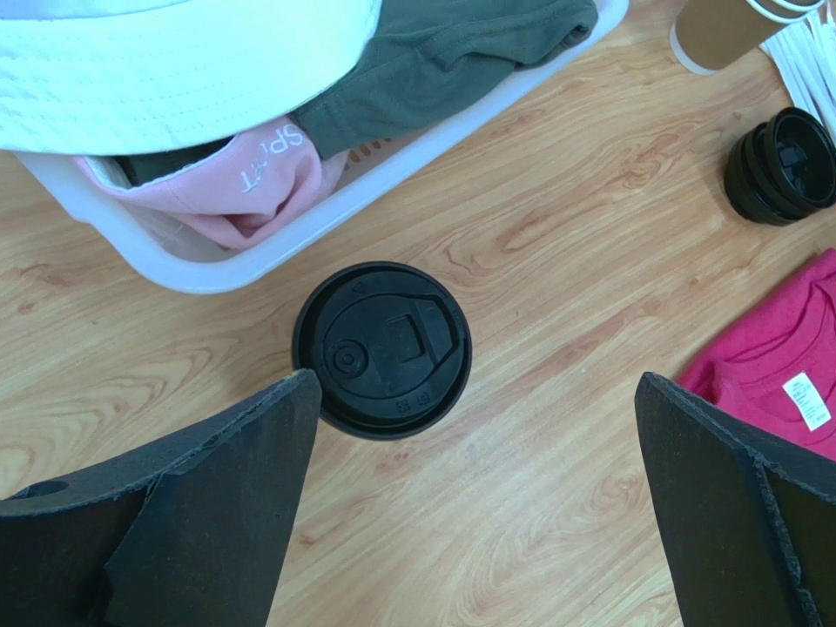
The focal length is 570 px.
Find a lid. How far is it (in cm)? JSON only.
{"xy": [380, 329], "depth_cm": 26.9}
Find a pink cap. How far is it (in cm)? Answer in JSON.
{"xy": [238, 194], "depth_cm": 25.2}
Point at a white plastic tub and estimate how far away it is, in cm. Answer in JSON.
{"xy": [176, 258], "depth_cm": 24.5}
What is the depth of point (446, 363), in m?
0.27
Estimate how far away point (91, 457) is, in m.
0.31
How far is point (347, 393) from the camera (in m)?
0.26
